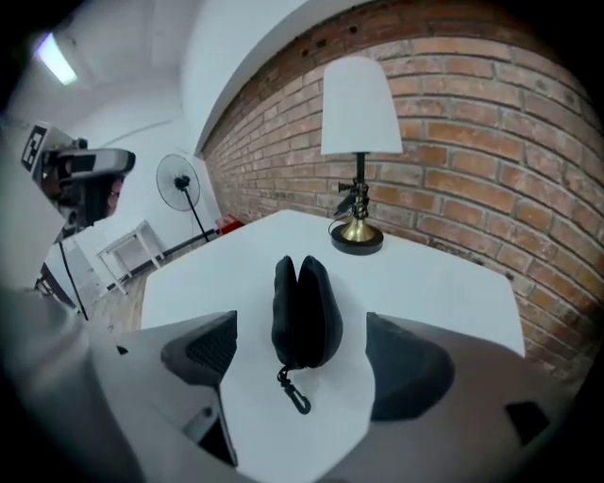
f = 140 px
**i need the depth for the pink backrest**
This photo doesn't show any pink backrest.

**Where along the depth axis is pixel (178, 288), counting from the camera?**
26.5 cm

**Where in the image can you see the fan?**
(177, 174)

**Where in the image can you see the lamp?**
(358, 189)

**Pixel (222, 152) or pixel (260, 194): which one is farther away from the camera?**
pixel (222, 152)

